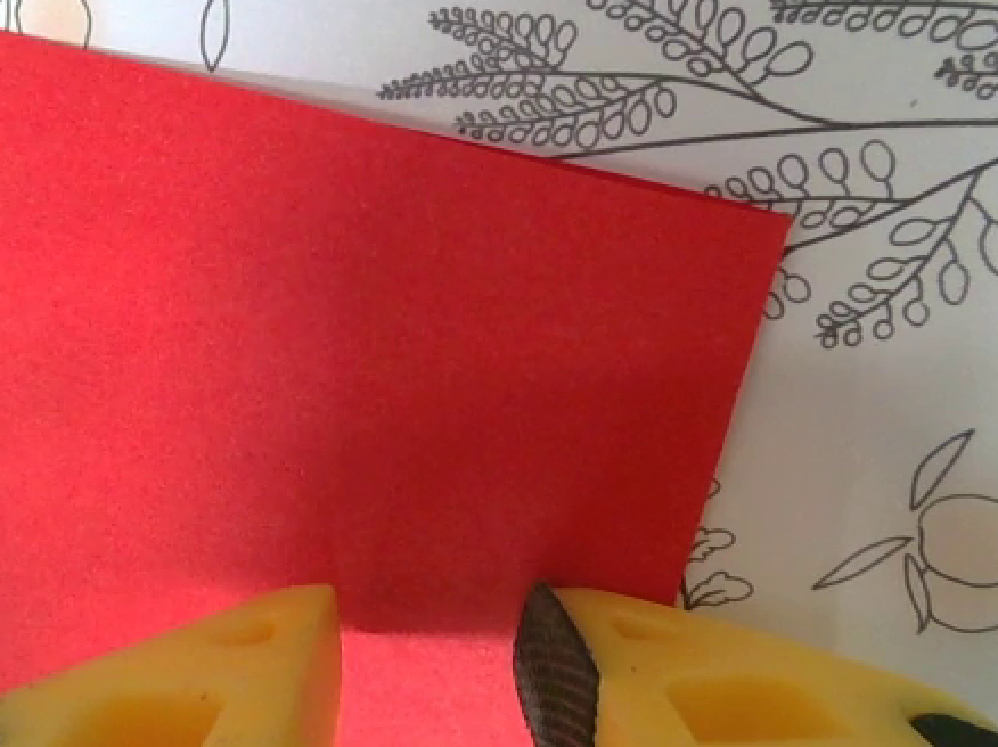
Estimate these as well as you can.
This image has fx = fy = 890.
Query: What forward distance along the gripper's pointing direction separates the fingertips from the red paper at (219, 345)? Round it.
Result: 1 cm
Query: The red paper sits on which side of the fingers, left or right?
Result: Left
